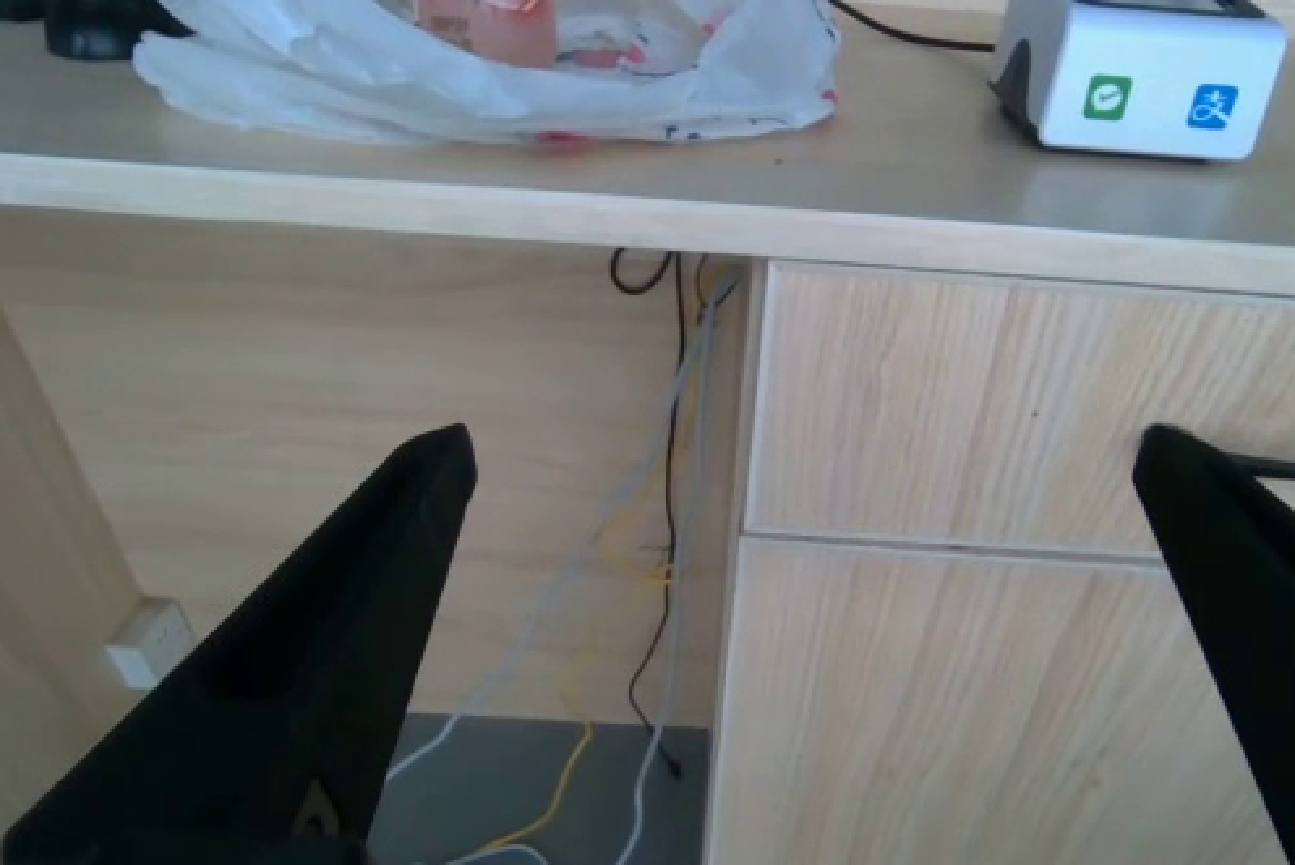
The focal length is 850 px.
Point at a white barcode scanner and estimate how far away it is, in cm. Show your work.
Location: (1142, 74)
Opposite edges: (990, 81), (1278, 81)
Span in pixels = 1278 - 990 = 288 px
Real span ≈ 12.9 cm
Distance from the camera = focal length * real span / span in pixels = 850 * 12.9 / 288 = 38.1 cm
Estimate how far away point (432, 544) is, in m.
0.114
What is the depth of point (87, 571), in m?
1.064
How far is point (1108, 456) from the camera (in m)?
0.361
